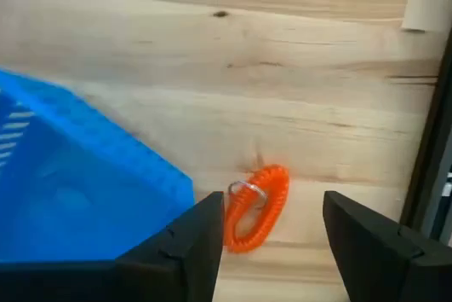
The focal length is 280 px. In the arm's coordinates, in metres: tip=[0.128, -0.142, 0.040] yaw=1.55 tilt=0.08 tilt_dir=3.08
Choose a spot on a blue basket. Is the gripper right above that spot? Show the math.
Blue basket: at (80, 192)
Spot straight below the gripper: (271, 159)
Offset right in the picture ≈ -0.111 m
Offset up in the picture ≈ -0.018 m
Picture right, in the arm's axes = (cos(yaw), sin(yaw)) = (cos(1.55), sin(1.55)) = (0.021, 1.000)
Picture up, in the arm's axes = (-sin(yaw), cos(yaw)) = (-1.000, 0.021)
Move = offset right · picture right + offset up · picture up = -0.111 · (0.021, 1.000) + (-0.018) · (-1.000, 0.021) = (0.016, -0.111) m
Target = tip + move = (0.128, -0.142) + (0.016, -0.111) = (0.144, -0.253) m
Distance to move = √(0.016² + (-0.111)²) = 0.112 m
Lined up (within 0.02 m)? 0.112 ≥ 0.02, so no
